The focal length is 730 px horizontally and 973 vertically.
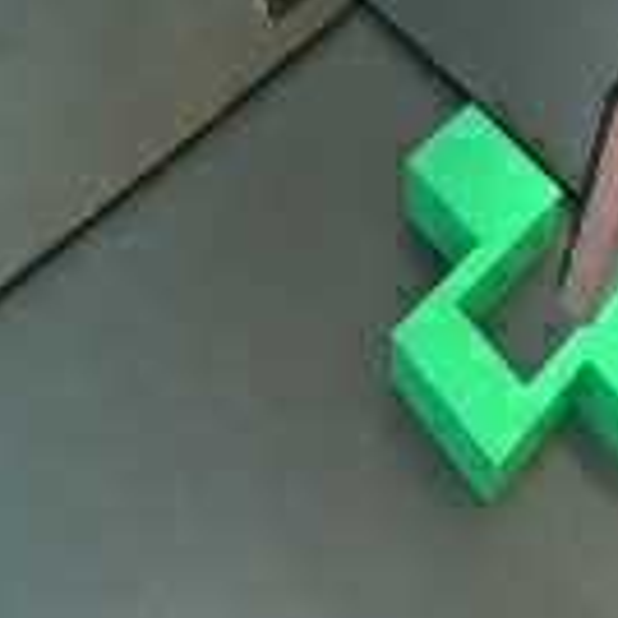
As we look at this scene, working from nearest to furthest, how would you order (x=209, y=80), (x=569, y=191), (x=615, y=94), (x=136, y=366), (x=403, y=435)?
(x=615, y=94) < (x=403, y=435) < (x=136, y=366) < (x=569, y=191) < (x=209, y=80)

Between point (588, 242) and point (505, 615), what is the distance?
18.9 centimetres

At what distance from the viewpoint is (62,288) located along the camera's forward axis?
1.196 feet

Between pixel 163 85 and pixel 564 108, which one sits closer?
pixel 564 108

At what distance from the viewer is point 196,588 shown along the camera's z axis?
0.975ft

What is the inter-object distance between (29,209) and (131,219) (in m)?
0.047

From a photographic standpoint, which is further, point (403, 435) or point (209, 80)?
point (209, 80)

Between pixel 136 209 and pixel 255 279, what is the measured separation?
0.240 feet

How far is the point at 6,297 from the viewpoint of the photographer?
364 mm

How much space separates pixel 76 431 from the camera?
1.085 feet

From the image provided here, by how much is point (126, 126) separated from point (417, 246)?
155mm

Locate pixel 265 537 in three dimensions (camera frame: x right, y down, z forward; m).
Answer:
(-0.017, 0.070, 0.303)

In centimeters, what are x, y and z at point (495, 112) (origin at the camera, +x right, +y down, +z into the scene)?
(10.2, -8.1, 38.4)

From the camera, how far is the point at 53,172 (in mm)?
363

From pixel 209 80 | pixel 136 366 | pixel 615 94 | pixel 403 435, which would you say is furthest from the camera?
pixel 209 80

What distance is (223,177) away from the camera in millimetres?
387

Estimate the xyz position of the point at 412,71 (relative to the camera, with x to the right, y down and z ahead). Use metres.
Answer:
(0.060, -0.103, 0.410)

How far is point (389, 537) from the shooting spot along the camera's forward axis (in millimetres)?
298

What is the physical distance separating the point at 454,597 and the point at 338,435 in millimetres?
71

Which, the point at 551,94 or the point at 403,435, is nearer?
the point at 403,435

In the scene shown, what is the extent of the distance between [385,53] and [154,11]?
0.131m

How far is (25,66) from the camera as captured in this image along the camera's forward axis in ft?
1.157

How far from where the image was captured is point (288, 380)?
1.091 feet
